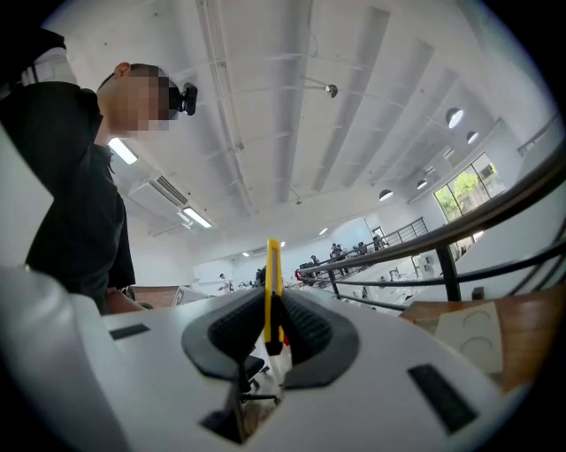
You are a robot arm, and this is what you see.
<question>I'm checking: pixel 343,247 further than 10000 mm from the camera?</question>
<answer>No.</answer>
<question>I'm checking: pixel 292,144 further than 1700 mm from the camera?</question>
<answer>Yes.</answer>
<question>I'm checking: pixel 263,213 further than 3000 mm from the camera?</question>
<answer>Yes.</answer>
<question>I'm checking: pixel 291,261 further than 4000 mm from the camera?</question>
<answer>Yes.</answer>
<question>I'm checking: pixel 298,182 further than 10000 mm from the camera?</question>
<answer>No.</answer>
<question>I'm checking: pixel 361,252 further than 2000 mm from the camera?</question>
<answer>Yes.</answer>
